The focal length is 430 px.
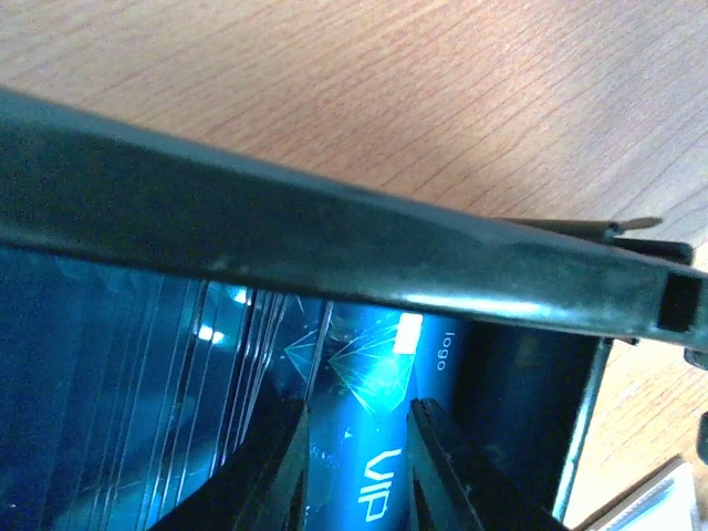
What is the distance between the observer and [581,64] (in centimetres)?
13.8

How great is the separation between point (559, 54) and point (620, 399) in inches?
5.16

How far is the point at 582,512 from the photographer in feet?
0.564

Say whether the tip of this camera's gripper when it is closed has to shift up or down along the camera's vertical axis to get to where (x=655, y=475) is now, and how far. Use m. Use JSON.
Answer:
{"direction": "down", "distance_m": 0.056}

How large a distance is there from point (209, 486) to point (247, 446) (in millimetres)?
12

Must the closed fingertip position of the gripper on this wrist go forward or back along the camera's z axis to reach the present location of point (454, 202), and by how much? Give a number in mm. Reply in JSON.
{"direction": "forward", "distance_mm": 34}

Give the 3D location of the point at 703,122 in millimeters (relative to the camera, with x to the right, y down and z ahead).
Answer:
(134, -55, 163)

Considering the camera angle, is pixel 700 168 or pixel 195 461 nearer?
pixel 195 461

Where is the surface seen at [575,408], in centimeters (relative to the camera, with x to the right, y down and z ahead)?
(5.1, 3.2, 9.8)

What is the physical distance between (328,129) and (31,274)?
7.3 centimetres

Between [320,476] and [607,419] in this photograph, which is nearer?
[320,476]

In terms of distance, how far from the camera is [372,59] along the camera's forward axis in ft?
0.372

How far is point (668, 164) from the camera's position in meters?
0.160

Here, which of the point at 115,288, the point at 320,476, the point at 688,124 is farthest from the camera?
the point at 688,124

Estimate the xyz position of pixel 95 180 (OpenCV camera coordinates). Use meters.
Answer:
(-0.017, -0.006, 0.029)

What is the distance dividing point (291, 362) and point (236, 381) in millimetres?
13

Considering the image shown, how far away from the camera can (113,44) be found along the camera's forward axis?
93 millimetres

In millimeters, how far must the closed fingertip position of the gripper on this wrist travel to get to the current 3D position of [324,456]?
19

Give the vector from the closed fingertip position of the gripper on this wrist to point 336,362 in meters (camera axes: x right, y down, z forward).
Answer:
(-0.005, -0.012, 0.009)

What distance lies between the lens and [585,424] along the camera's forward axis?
9.8cm

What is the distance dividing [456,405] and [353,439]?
0.034 m

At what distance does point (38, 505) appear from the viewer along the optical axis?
0.288 ft

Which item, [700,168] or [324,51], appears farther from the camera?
[700,168]

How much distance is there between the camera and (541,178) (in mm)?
139

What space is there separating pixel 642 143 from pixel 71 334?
18.3 cm

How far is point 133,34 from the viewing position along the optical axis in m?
0.094

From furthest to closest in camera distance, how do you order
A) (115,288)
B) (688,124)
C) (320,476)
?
1. (688,124)
2. (320,476)
3. (115,288)
